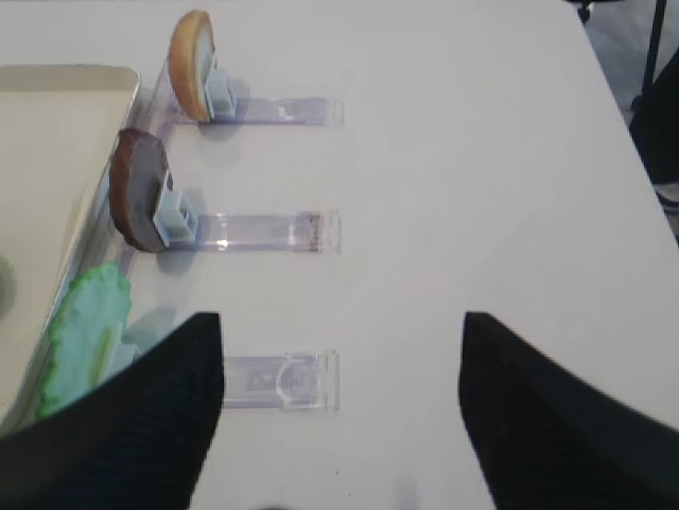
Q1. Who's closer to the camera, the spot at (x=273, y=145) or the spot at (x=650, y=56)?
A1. the spot at (x=273, y=145)

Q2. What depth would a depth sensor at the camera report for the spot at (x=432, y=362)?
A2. 36.3 centimetres

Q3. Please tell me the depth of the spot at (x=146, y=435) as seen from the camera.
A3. 7.9 centimetres

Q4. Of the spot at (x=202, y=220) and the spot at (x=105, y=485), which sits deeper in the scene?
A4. the spot at (x=202, y=220)

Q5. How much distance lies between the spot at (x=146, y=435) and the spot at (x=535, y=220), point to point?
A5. 40.6 centimetres

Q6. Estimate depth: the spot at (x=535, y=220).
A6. 43.5 centimetres

